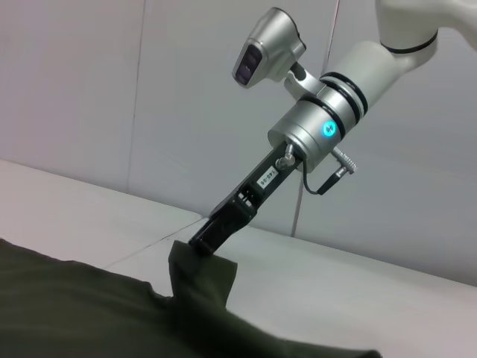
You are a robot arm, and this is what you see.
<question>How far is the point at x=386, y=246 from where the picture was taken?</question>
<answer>81.0 cm.</answer>
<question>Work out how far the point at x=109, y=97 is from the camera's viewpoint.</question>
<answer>95.5 cm.</answer>
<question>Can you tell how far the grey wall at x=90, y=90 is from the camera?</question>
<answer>96.9 cm.</answer>
